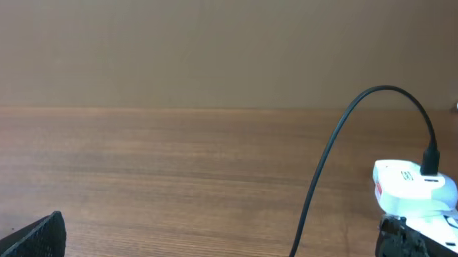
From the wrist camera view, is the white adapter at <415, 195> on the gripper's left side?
no
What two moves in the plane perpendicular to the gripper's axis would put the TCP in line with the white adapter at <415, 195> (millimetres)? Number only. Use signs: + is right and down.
182, 125
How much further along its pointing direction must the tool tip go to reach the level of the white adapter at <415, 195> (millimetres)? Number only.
174
